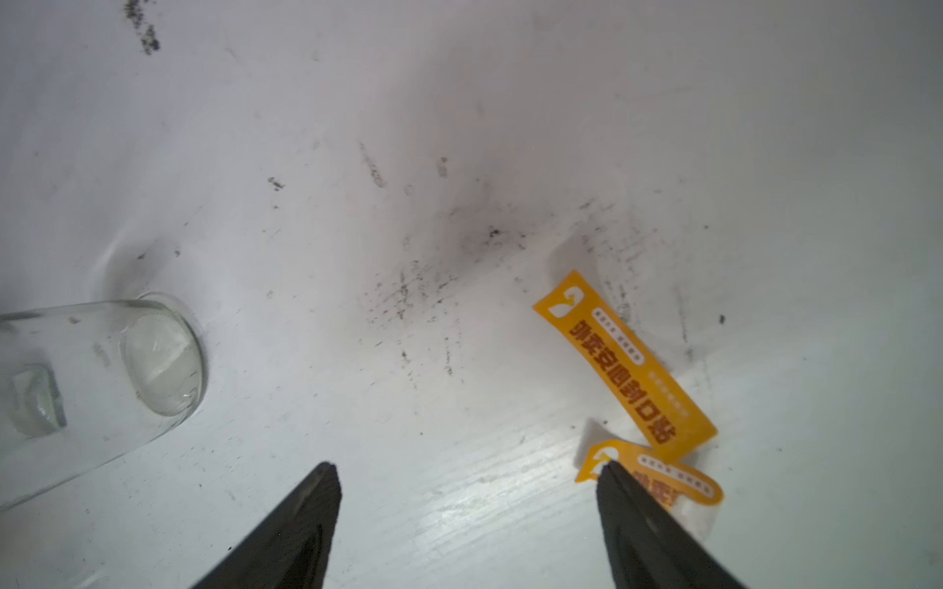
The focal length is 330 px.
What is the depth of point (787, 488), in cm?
12.1
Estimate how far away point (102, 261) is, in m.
0.204
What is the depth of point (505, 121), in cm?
13.2
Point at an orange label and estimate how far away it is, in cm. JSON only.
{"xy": [676, 428], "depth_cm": 11.3}
